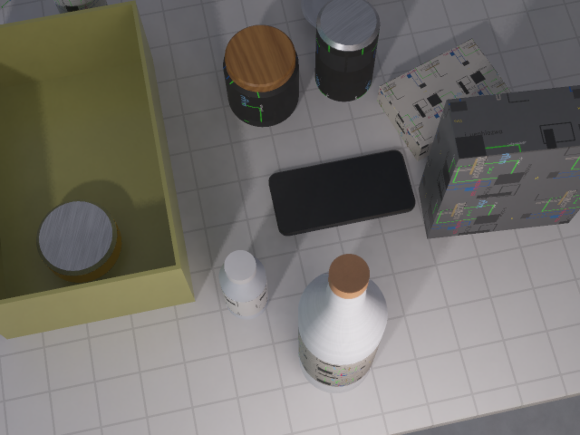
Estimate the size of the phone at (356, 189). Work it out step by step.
Real span: about 15.2 cm
Endpoints: (273, 206), (409, 179)
Span in pixels = sqrt((409 - 273)^2 + (206 - 179)^2) = 139 px
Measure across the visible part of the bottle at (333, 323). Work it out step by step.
Real span: about 7.3 cm
Endpoints: (298, 323), (386, 323)
Span in pixels = 386 - 298 = 88 px
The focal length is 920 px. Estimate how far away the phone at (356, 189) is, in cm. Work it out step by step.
Depth = focal length * real span / span in pixels = 920 * 15.2 / 139 = 100.6 cm
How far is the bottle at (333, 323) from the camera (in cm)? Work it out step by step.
Depth = focal length * real span / span in pixels = 920 * 7.3 / 88 = 76.3 cm
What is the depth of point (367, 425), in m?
0.927
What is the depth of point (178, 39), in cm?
108.4
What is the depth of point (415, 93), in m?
1.014
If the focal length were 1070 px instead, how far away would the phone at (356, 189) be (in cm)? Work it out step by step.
Depth = focal length * real span / span in pixels = 1070 * 15.2 / 139 = 117.0 cm
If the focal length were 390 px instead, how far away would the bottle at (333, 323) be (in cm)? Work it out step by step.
Depth = focal length * real span / span in pixels = 390 * 7.3 / 88 = 32.4 cm
